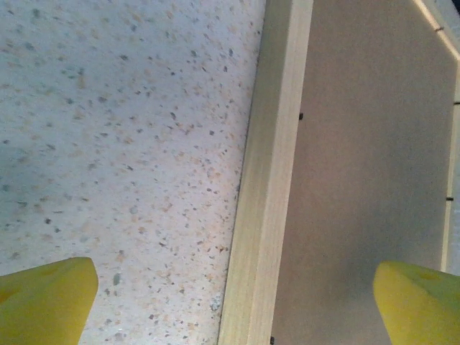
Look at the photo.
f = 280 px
[INFO] depth of the brown board at [366, 206]: 0.242 m
[INFO] the brown board at [366, 206] horizontal side vs hand: Right
